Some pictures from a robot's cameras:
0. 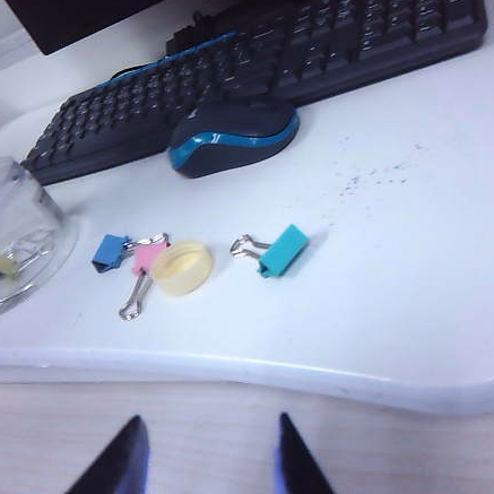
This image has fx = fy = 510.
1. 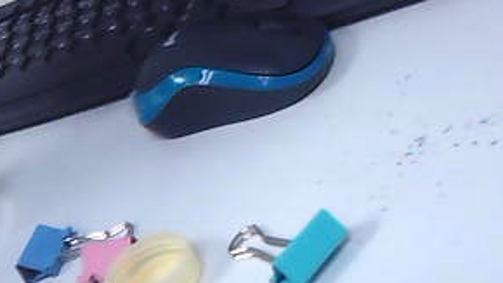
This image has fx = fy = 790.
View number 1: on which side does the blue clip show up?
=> left
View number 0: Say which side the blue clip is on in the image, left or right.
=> left
